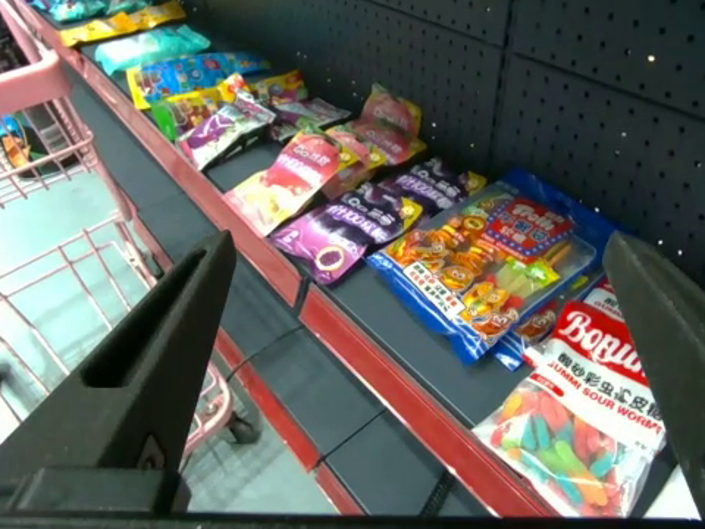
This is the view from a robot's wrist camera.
### Give me the depth of the point at (x=372, y=156).
26.2 in

### What's the depth of the point at (x=535, y=159) in this frame?
22.8 in

### depth of the point at (x=461, y=109)
25.1 in

### From the camera, how far is the point at (x=369, y=21)?
27.6 in

### how far apart the point at (x=194, y=27) and the point at (x=356, y=288)
37.8 in

### If I'm looking through this camera, how far away is the point at (x=356, y=288)?
20.5 in

### Between the point at (x=461, y=109) and the point at (x=369, y=21), how far is it?
7.9 in

### Could you estimate how far the point at (x=535, y=290) is from the camera?
18.0 in

